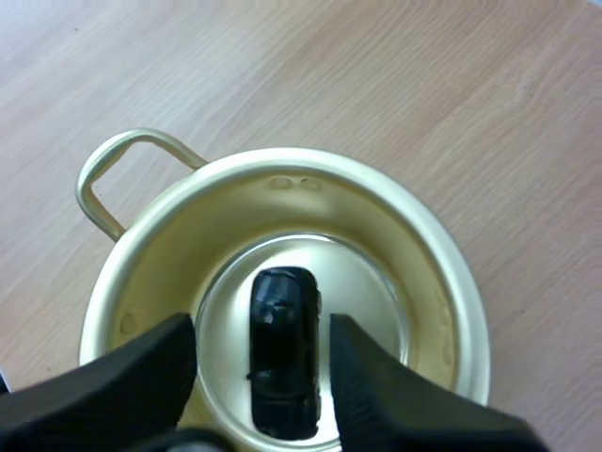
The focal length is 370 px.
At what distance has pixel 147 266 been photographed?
0.162m

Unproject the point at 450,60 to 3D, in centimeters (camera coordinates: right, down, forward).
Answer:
(9.9, -11.4, 24.3)

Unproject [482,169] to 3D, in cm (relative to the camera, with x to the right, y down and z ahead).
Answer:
(10.9, -3.7, 22.0)

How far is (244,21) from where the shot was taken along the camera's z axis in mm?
282

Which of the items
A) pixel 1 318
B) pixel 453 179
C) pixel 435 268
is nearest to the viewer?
pixel 435 268

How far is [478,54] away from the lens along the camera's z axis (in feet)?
0.792

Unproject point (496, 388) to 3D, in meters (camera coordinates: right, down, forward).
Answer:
(0.100, 0.083, 0.188)

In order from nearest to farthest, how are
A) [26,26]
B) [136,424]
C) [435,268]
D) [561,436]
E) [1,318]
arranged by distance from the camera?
[136,424]
[435,268]
[561,436]
[1,318]
[26,26]

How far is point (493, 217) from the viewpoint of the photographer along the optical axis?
212mm

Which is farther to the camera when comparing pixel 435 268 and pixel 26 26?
pixel 26 26

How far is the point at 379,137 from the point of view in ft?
0.778

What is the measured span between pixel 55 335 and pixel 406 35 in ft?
1.029

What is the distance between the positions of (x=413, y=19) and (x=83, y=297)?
298 millimetres

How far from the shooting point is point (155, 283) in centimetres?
16.8

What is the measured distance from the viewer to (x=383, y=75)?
0.816 ft

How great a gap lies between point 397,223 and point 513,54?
17.5cm

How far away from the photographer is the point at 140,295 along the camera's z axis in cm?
16.2

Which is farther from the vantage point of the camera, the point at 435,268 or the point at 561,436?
the point at 561,436

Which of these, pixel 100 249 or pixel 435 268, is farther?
pixel 100 249

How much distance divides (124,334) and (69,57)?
0.267 metres

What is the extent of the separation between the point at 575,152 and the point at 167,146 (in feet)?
0.862

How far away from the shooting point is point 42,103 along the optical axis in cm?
29.3

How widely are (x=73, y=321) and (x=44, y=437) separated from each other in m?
0.208
